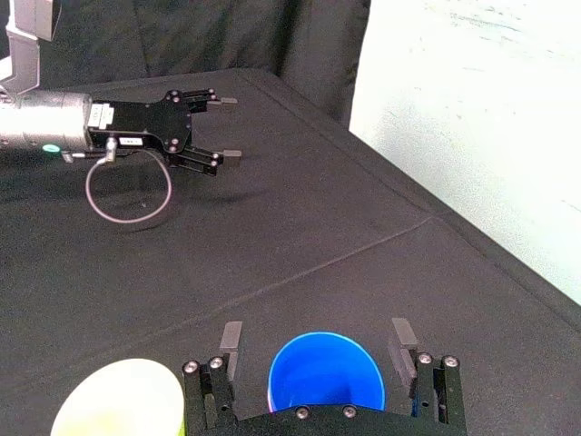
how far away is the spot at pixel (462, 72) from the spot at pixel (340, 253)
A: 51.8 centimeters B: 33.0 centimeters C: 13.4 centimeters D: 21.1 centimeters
A
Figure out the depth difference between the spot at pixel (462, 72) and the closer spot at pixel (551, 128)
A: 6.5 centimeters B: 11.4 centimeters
B
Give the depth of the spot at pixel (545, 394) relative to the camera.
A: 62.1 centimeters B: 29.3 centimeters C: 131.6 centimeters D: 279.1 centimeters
B
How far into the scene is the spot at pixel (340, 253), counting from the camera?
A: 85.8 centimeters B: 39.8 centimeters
B
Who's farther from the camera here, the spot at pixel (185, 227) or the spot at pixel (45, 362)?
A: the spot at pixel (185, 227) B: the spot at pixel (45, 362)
A
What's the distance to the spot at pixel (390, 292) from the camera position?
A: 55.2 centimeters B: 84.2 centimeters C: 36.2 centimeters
C
